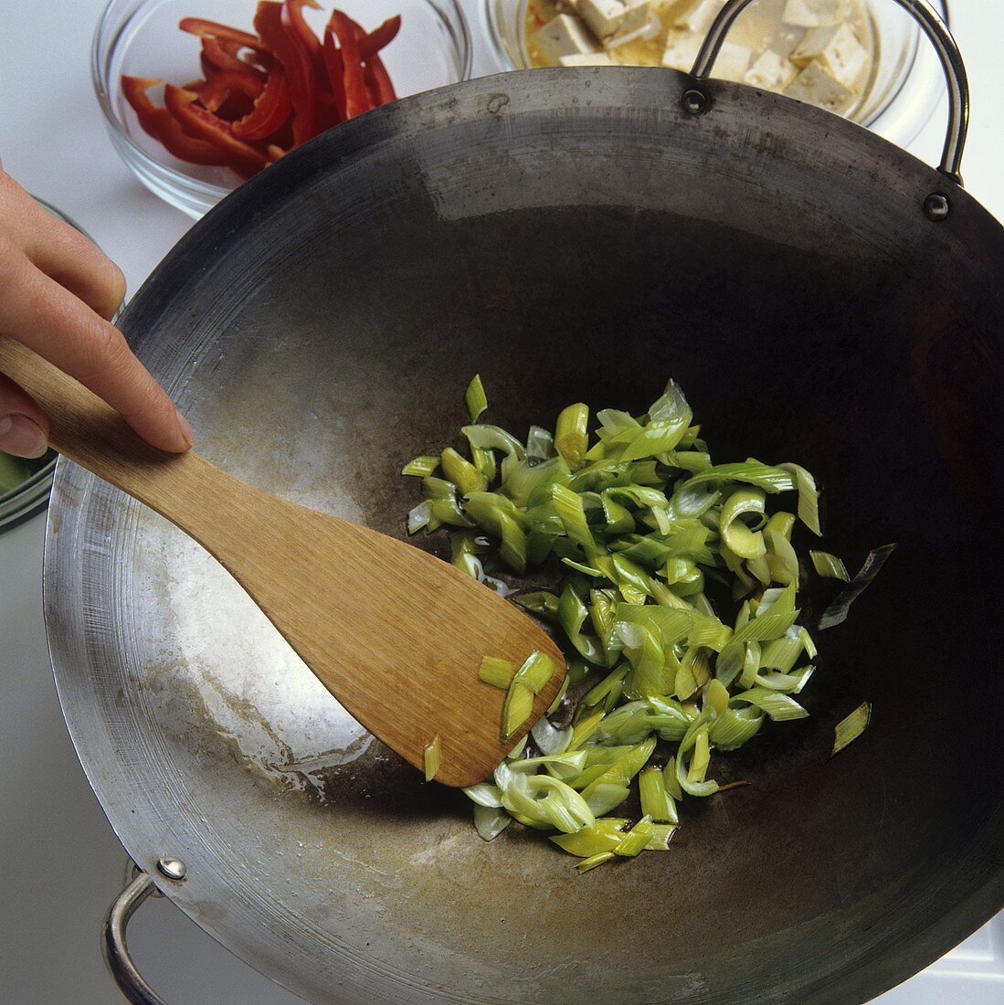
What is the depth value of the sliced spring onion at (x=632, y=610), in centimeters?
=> 47.9 cm.
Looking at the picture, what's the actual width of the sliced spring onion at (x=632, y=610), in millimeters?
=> Around 141 mm across.
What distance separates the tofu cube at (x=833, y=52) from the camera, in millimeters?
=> Maybe 539 mm.
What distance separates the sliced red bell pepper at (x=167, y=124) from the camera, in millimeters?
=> Estimated at 538 mm.
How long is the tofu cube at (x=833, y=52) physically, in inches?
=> Approximately 1.0 in.
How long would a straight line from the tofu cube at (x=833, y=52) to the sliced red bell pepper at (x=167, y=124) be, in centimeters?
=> It's about 25.9 cm.
